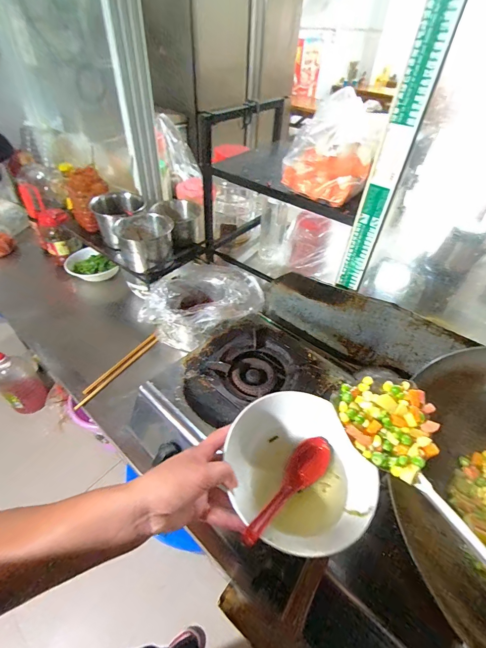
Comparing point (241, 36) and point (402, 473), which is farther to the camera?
point (241, 36)

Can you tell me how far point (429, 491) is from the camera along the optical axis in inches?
11.22

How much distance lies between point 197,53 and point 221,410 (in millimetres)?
2366

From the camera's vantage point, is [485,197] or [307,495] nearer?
[307,495]

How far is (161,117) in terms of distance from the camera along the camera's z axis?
49.22 inches

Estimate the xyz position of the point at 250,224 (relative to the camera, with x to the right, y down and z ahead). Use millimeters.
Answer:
(26, -357, 1127)

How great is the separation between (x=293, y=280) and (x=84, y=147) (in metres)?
1.071

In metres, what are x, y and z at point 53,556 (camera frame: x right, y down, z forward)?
(-0.165, 0.203, 0.274)

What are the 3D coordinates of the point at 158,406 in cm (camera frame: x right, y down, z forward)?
(-14.8, 14.5, 55.0)

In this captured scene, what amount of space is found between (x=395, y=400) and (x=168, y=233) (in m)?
0.598

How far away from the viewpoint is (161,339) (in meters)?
0.787

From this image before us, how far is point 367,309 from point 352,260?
102 mm

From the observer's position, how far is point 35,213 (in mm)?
959

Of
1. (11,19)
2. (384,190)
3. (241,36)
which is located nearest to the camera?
(384,190)

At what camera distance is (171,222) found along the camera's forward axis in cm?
73.7

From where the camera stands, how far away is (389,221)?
855 millimetres

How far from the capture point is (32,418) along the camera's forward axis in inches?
60.02

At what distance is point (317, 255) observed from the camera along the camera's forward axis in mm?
926

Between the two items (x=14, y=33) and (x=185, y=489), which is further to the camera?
(x=14, y=33)

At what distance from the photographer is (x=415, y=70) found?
405mm

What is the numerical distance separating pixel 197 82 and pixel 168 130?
1178mm

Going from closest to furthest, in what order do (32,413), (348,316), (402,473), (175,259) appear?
(402,473)
(348,316)
(175,259)
(32,413)

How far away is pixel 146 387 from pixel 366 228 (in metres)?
0.482
